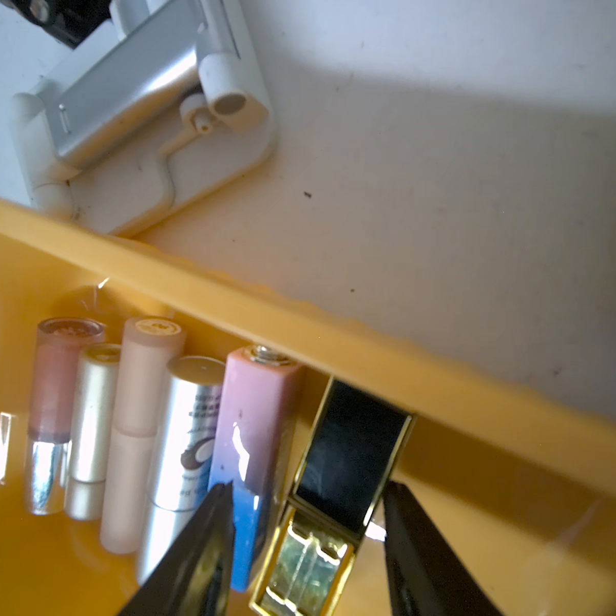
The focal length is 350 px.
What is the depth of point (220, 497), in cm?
8.8
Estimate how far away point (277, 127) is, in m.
0.111
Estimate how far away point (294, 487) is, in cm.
9.9
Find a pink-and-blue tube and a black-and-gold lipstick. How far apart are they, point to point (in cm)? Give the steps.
Pink-and-blue tube: at (259, 422), depth ≈ 10.1 cm
Black-and-gold lipstick: at (344, 468), depth ≈ 9.4 cm
Gap across the image ≈ 2.6 cm
Depth gap = 10.1 - 9.4 = 0.7 cm
Total distance = √(gap across the image² + depth gap²) = √(2.6² + 0.7²) = 2.7 cm
